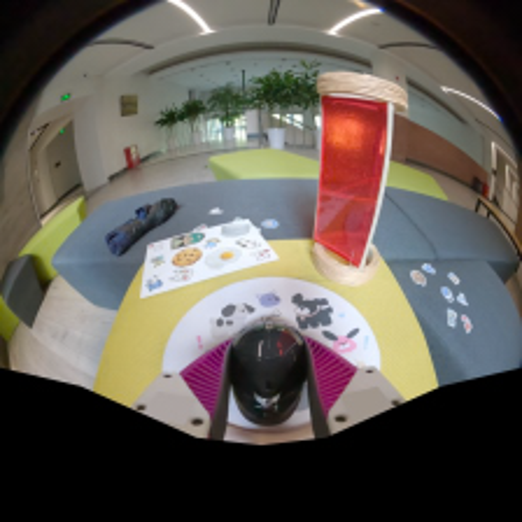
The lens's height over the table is 19.2 cm.
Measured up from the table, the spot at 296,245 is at 0.0 cm.
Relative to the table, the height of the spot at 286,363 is 6.7 cm.
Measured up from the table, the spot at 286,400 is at 5.2 cm.
